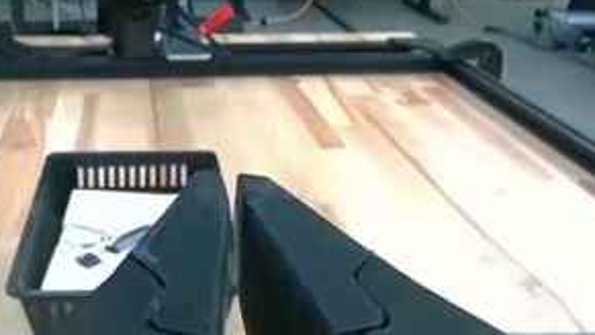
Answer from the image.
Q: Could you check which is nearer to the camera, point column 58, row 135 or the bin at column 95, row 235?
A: the bin at column 95, row 235
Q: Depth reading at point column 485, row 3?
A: 476.6 centimeters
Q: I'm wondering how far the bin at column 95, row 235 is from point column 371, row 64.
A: 49.9 centimeters
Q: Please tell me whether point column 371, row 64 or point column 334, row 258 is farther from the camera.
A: point column 371, row 64
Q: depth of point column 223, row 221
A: 8.6 centimeters
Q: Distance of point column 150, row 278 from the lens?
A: 6.9 centimeters
